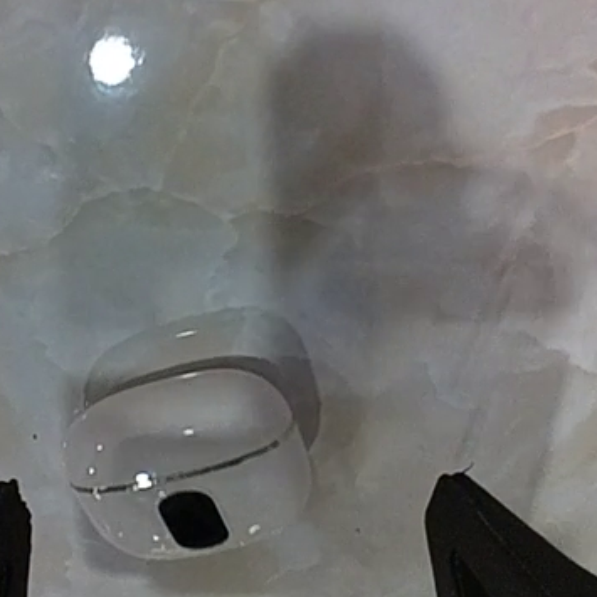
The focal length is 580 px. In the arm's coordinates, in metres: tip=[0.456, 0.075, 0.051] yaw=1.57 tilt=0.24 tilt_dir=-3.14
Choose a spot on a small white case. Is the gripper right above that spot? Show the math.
Small white case: pixel (187, 466)
Going straight down, the gripper lands at: (228, 443)
Gap right in the image: about -0.008 m
Gap up in the image: about -0.005 m
Image right, in the arm's axes = (cos(yaw), sin(yaw)) = (cos(1.57), sin(1.57)) = (0.001, 1.000)
Image up, in the arm's axes = (-sin(yaw), cos(yaw)) = (-1.000, 0.001)
Move = gap right * image right + gap up * image up = -0.008 * (0.001, 1.000) + (-0.005) * (-1.000, 0.001) = (0.005, -0.008) m
Goal = tip + move = (0.456, 0.075) + (0.005, -0.008) = (0.461, 0.067) m
Distance to move = sqrt(0.005^2 + (-0.008)^2) = 0.009 m
Lined up (within 0.02 m)? 0.009 < 0.02, so yes
